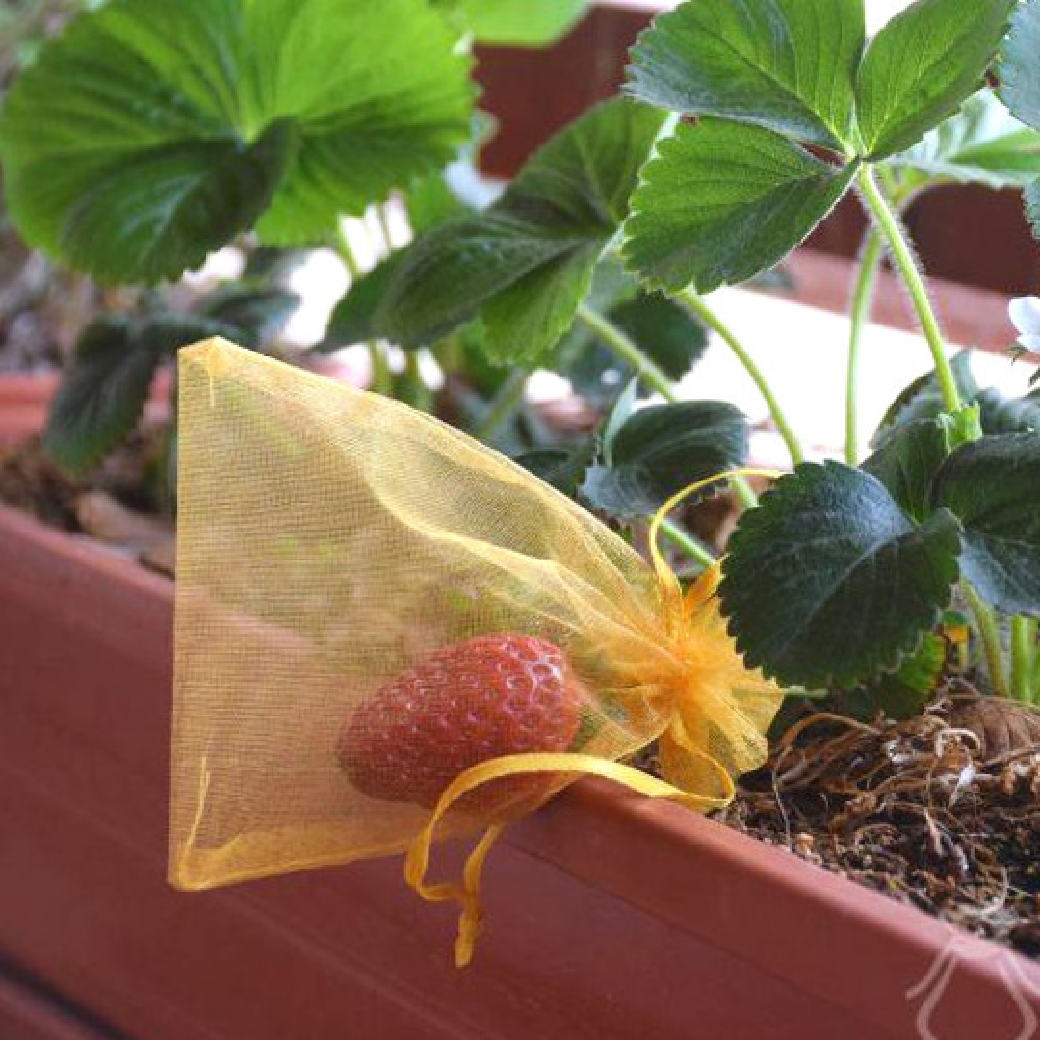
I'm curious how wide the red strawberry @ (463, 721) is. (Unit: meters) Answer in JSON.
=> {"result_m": 0.028}
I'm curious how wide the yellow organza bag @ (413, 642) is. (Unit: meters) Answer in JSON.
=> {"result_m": 0.076}
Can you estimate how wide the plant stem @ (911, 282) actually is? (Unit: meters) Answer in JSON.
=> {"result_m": 0.003}
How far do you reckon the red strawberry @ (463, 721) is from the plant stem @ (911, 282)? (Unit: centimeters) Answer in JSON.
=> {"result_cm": 11.2}
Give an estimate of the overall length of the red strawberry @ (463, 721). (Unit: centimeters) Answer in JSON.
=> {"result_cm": 4.1}
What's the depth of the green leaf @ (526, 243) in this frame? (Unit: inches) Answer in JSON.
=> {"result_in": 23.2}
